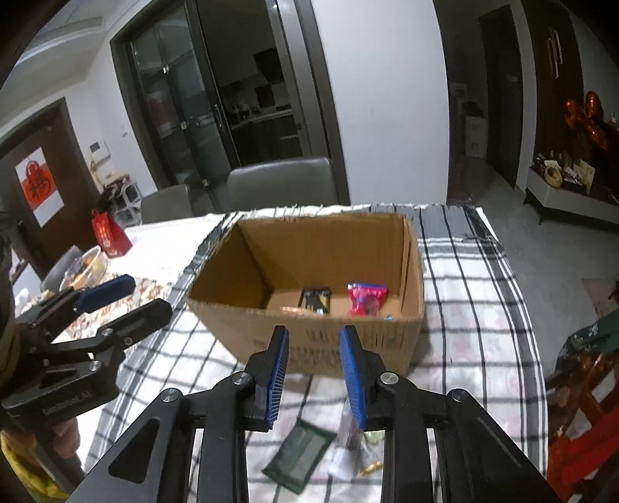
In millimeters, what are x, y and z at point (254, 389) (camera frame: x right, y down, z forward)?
(-19, 47, 72)

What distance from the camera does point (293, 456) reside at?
0.195m

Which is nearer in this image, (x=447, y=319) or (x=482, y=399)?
(x=482, y=399)

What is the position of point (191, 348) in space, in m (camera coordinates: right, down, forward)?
(-0.203, 0.162, 0.354)

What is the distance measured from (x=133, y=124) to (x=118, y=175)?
55.5 cm

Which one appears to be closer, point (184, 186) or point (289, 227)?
point (289, 227)

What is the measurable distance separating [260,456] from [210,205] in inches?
77.42

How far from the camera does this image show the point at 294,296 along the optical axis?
38.8cm

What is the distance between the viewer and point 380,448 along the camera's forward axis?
7.50 inches

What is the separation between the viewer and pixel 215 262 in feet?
0.927

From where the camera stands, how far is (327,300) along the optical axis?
364mm

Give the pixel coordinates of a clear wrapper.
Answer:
[346,448]

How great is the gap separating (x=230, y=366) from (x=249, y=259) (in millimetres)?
165

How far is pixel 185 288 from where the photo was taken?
48.3 centimetres

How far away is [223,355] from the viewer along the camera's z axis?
33.5 centimetres

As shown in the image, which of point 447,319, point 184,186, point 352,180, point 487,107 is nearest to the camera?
point 447,319

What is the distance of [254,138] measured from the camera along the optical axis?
326.2 cm

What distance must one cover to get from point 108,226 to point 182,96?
1184mm
